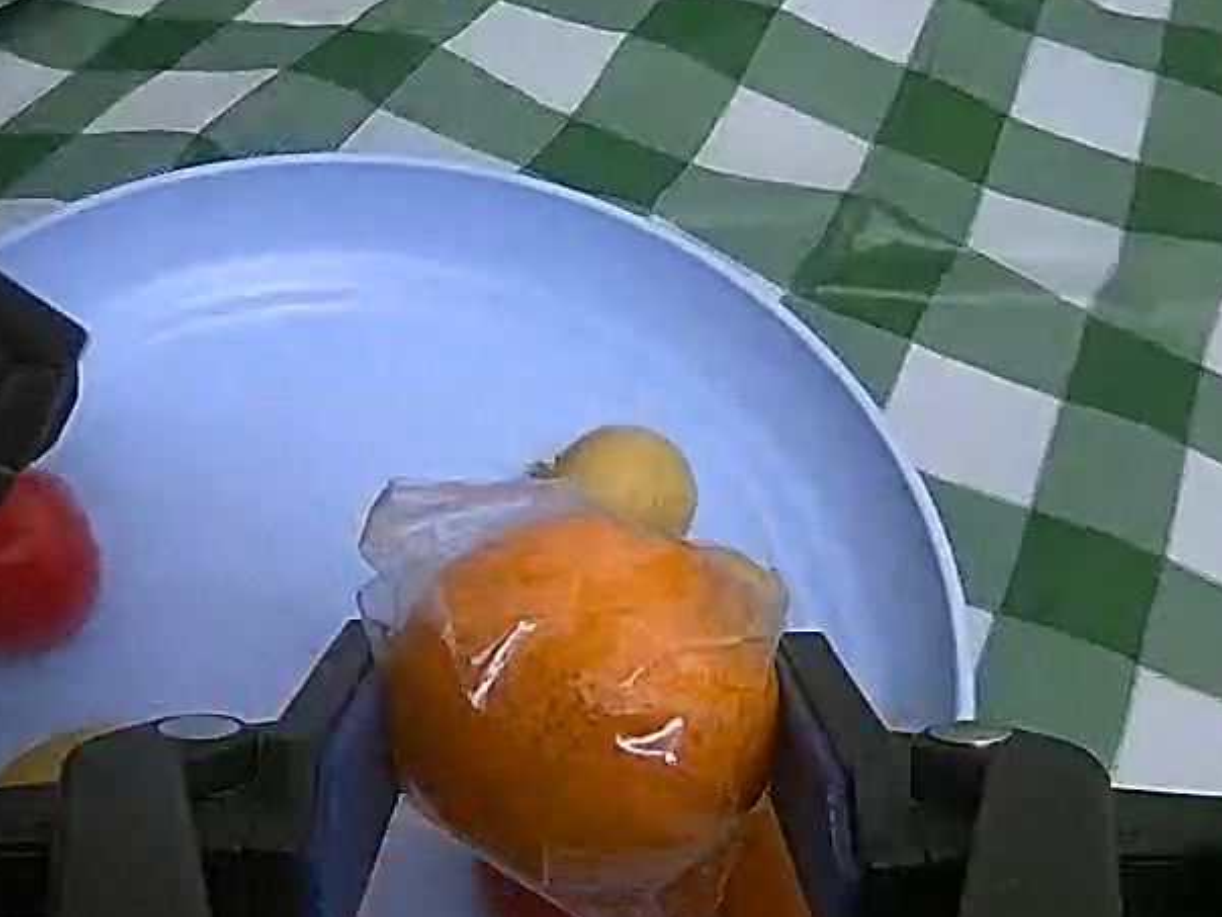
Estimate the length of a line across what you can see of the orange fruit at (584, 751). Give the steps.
Actual span ≈ 3.3 cm
Opposite edges: (573, 512), (591, 890)
Span in pixels = sqrt((591 - 573)^2 + (890 - 512)^2) = 378 px
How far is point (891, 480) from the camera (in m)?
0.245
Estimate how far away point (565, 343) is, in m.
0.278
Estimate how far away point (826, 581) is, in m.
0.244
